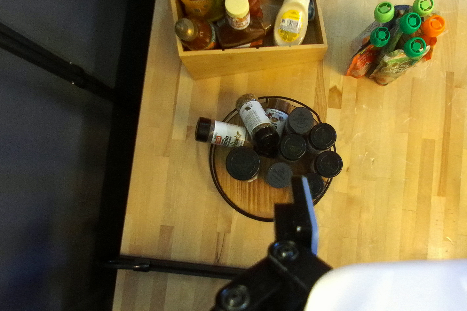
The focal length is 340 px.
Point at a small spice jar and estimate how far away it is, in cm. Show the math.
Location: (241, 161)
Opposite edges: (225, 160), (259, 166)
Size in pixels = sqrt((259 - 225)**2 + (166 - 160)**2) = 35 px
True size ~ 5.4 cm
Distance from the camera = focal length * true size / size in pixels = 340 * 5.4 / 35 = 52.5 cm
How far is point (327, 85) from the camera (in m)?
0.69
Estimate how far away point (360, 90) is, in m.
0.69
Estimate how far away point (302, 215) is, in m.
0.12
